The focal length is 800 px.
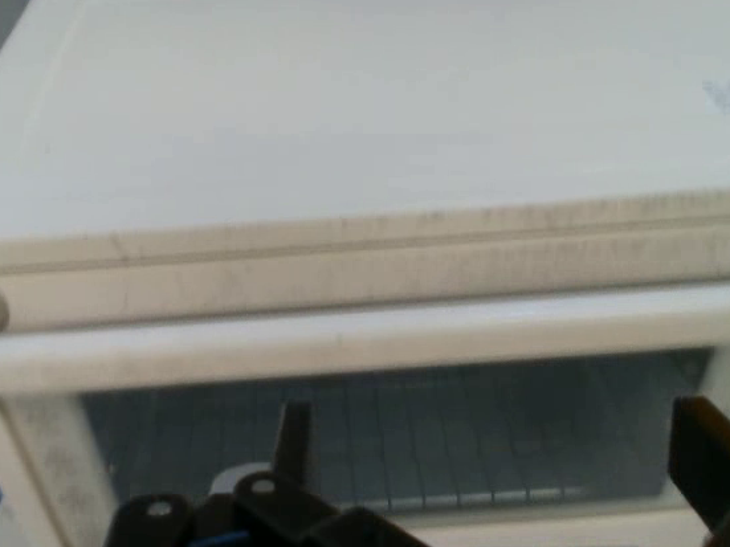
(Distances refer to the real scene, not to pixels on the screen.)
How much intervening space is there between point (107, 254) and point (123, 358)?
47 millimetres

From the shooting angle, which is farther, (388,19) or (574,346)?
(388,19)

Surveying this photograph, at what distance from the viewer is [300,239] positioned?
13.63 inches

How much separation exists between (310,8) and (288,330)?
10.33 inches

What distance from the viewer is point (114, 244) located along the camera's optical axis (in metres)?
0.339

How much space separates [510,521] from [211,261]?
280 mm

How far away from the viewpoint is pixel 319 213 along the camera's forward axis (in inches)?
13.59

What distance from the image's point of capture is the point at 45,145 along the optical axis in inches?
15.46

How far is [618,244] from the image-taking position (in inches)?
14.31

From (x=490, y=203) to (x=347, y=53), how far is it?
0.162 m

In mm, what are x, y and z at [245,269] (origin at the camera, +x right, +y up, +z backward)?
(-53, 2, -352)

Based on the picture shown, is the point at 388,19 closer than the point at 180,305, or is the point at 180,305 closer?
the point at 180,305

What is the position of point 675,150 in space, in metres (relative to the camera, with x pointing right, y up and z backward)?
(0.142, 0.057, -0.376)

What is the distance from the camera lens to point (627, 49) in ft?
1.493

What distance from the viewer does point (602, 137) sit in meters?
0.386

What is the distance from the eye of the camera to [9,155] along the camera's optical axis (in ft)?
1.265

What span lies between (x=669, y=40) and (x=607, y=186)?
0.155 metres

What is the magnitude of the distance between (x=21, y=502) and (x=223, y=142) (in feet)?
0.688

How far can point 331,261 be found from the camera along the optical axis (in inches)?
13.94

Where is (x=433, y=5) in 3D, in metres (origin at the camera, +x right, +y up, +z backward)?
(0.043, 0.169, -0.512)
